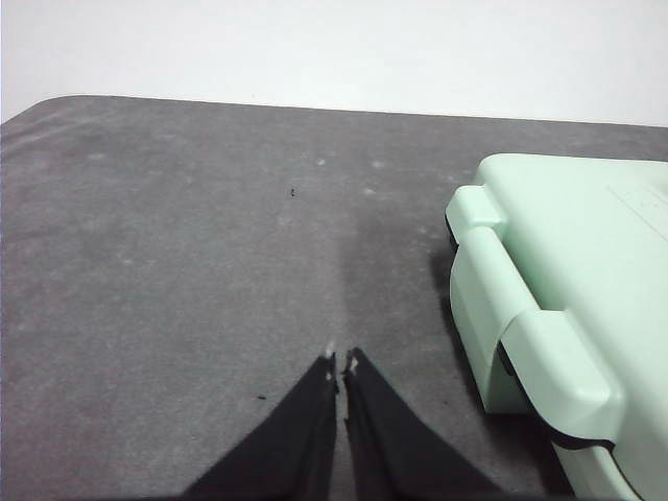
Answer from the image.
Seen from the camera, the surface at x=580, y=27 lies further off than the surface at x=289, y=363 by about 37.1 centimeters.
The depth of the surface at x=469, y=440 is 24.0 centimeters.
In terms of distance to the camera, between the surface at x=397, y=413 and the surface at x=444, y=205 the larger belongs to the surface at x=444, y=205.
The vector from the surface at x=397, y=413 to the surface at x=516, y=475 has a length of 17.5 centimeters.
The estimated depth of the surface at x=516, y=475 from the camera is 22.6 centimeters.
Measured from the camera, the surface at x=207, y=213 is 40.9 centimeters away.
